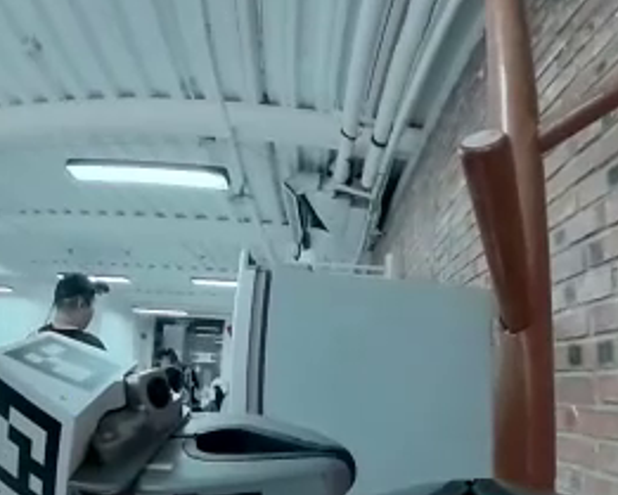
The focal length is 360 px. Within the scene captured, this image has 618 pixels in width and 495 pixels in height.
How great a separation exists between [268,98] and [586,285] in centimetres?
237.3

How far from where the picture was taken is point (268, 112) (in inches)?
98.59

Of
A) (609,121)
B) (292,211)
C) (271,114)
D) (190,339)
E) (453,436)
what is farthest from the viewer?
(190,339)

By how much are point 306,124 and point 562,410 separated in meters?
2.345

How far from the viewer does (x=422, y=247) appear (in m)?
1.711

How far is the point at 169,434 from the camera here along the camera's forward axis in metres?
0.207

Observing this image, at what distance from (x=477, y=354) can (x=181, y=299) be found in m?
4.631

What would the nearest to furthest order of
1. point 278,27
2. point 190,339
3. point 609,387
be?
point 609,387
point 278,27
point 190,339

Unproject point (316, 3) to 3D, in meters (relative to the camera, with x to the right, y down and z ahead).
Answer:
(-0.057, -1.186, 1.726)

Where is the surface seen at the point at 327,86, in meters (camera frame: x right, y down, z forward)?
(0.065, -0.988, 2.267)

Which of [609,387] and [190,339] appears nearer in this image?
[609,387]

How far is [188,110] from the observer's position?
2530 millimetres

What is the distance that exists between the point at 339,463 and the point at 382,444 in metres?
0.564

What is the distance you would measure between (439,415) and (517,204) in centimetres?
67.2

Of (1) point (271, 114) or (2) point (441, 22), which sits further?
(1) point (271, 114)

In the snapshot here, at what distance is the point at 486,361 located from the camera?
68.8 centimetres

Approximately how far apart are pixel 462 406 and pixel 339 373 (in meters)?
0.273

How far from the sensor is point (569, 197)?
1.827 ft

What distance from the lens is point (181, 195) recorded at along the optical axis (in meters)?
4.032

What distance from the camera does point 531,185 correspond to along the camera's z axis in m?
0.162

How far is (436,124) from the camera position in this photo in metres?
1.740

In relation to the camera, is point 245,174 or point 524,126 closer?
point 524,126

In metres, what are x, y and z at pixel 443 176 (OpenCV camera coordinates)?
(0.549, -0.321, 1.474)
